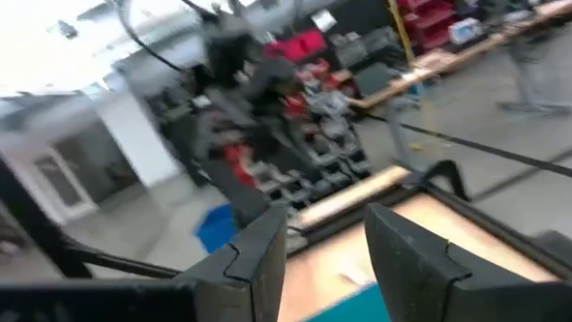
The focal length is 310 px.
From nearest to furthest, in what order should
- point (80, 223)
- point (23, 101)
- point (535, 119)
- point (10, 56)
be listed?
point (535, 119)
point (10, 56)
point (23, 101)
point (80, 223)

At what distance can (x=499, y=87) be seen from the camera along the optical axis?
336.6cm

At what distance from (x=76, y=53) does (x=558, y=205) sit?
5.410 m

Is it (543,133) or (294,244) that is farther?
(543,133)

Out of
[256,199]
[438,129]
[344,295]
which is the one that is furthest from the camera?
[438,129]

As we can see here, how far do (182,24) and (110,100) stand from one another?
167.2 centimetres

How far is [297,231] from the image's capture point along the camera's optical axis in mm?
718

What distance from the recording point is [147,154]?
5.258 meters

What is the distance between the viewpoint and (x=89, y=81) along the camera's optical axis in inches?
195.24

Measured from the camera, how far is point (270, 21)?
15.333 feet

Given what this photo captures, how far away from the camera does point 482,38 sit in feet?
7.415

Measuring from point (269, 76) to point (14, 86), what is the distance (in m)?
5.142

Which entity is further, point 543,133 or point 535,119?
point 535,119

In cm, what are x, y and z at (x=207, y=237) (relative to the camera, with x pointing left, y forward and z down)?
(58.1, 234.4, 56.8)

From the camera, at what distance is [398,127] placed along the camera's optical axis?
2.573m

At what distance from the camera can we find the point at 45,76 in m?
4.284

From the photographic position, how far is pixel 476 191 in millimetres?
1966

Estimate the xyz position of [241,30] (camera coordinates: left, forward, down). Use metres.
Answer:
(0.054, 0.381, -0.158)

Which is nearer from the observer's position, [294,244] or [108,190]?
[294,244]

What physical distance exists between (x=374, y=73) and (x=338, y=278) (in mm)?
1860

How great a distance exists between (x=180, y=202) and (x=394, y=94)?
11.966ft

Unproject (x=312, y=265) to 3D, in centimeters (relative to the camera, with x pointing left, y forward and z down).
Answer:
(-5.2, 62.0, 20.7)

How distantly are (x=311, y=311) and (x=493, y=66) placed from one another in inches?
188.31
